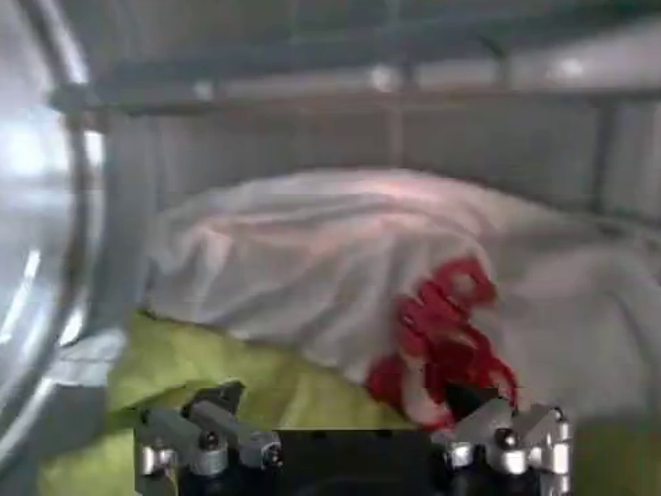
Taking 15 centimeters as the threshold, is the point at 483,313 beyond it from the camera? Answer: yes
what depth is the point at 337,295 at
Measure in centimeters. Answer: That's 33.0 centimeters.
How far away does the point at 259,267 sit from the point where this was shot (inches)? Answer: The point at 259,267 sits about 14.1 inches away.
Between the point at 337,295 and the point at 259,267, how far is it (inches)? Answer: Just about 2.8 inches.
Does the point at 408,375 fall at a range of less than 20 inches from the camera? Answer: yes
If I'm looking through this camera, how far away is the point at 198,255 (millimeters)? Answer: Estimated at 382 millimeters.
